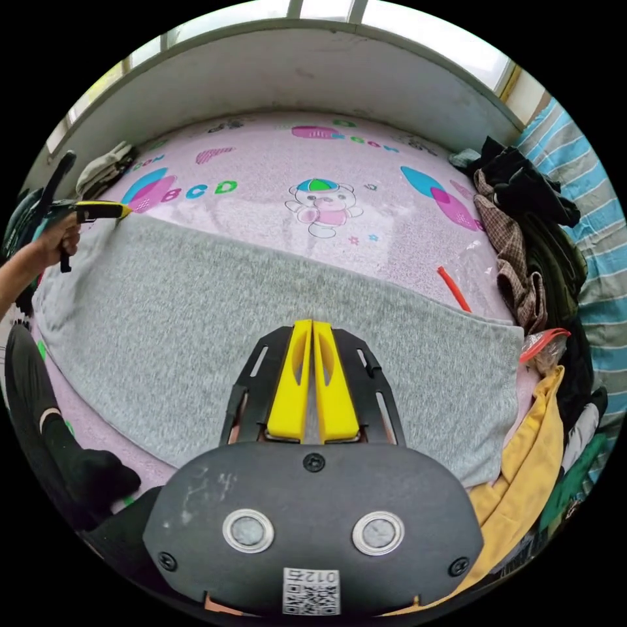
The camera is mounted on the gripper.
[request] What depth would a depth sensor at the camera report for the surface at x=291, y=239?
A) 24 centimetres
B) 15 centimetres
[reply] A
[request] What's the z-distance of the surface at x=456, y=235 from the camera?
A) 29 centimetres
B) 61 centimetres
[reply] A
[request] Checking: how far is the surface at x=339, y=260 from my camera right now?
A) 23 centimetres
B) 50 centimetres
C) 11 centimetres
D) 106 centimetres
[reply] A
